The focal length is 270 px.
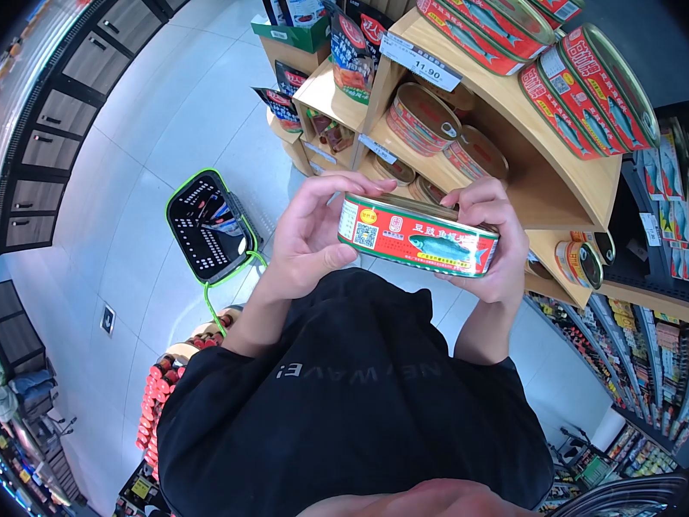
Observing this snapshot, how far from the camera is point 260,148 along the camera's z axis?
1472 millimetres

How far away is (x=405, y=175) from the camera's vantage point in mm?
819

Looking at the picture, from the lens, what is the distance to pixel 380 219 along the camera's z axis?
0.197m

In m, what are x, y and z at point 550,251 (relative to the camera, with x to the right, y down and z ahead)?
(0.491, -0.023, 0.491)

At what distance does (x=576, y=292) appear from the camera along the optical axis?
19.17 inches

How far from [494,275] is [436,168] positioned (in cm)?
41.8

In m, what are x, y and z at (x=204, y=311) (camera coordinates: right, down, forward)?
(-0.966, 0.353, 1.615)

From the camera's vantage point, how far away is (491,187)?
0.642ft

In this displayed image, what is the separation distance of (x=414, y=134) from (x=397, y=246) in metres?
0.379

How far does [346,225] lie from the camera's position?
21.3 centimetres

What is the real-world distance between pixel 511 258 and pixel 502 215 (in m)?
0.044

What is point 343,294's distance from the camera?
1.712 feet

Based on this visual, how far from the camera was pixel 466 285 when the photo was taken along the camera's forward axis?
22.0cm

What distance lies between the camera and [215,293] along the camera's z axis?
1.677 meters

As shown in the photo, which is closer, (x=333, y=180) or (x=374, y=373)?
(x=333, y=180)

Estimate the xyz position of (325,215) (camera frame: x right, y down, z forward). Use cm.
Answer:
(-1.8, -4.1, 25.1)

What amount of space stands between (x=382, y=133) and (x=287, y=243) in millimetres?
426

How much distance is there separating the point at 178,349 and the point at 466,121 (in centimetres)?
131.2

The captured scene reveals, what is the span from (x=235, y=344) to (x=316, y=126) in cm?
67.2
